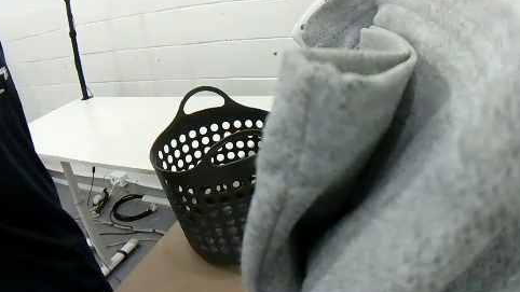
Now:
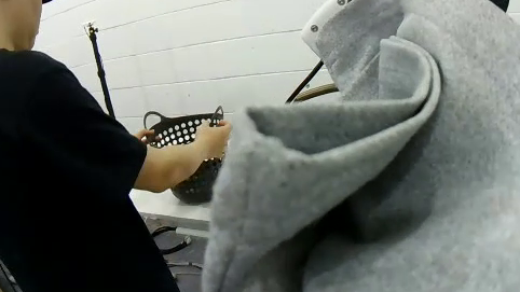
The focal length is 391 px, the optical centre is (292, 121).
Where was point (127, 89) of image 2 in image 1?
[99, 54]
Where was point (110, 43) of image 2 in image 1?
[85, 8]
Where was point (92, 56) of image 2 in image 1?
[65, 18]
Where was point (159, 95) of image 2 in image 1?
[129, 60]
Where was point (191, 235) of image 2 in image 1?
[156, 203]
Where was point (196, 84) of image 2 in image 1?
[167, 49]
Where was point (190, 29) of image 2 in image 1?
out of view
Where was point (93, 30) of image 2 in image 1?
out of view
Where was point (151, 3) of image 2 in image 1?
out of view
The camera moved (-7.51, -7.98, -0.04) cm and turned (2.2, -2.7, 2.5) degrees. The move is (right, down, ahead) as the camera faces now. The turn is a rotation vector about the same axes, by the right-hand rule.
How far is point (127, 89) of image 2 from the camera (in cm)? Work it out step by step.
Same point in image 1: (99, 54)
Lens distortion: too large to triangulate
Depth by eye ≈ 215.2 cm
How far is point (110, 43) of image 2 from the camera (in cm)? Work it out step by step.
Same point in image 1: (85, 8)
Lens distortion: too large to triangulate
Depth by eye ≈ 207.8 cm
